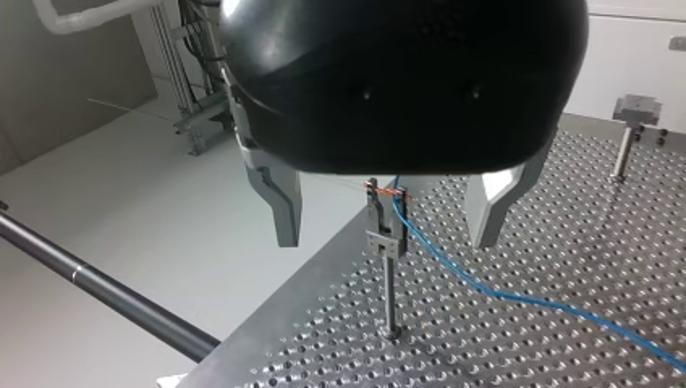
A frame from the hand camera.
What's the depth of the post at column 389, row 291 in this frame?
Answer: about 0.43m
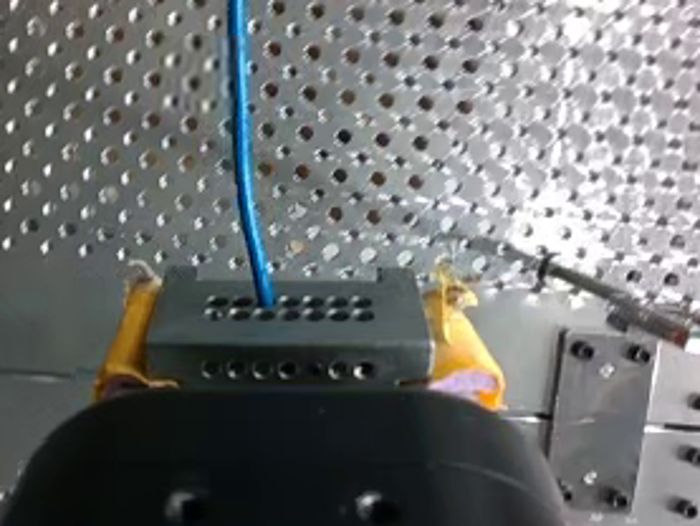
What's the depth of the surface at column 231, row 183 in this frame?
Answer: about 0.39m
